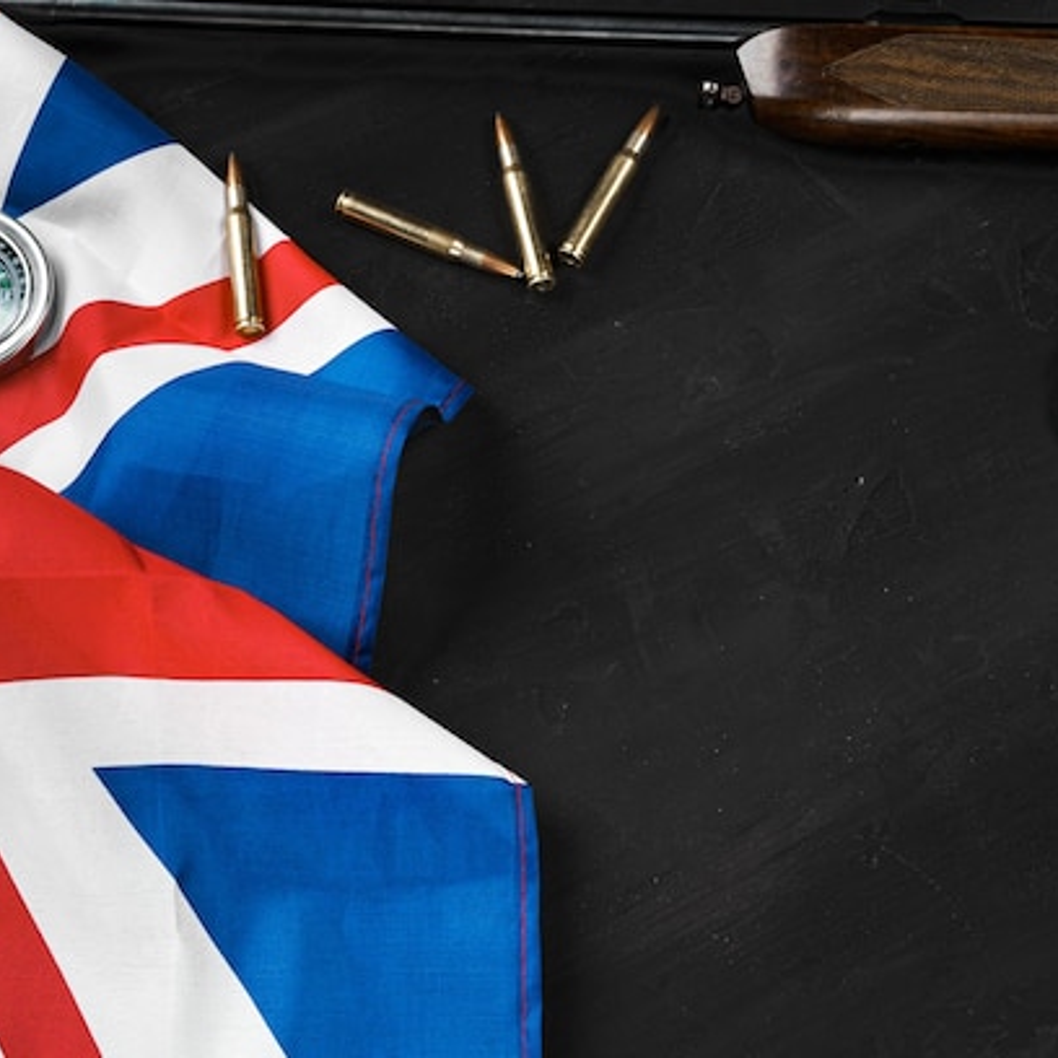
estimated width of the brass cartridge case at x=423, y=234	10 mm
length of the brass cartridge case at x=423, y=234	81 mm
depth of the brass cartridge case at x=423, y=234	1108 mm
